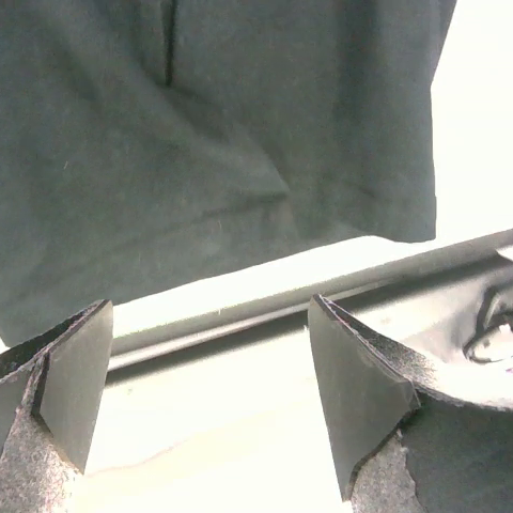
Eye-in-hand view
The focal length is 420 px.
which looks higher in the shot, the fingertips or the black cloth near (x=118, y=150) The black cloth near (x=118, y=150)
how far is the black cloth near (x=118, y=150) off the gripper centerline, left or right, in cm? Left: 3.9 cm
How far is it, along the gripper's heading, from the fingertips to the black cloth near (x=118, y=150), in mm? About 68 mm
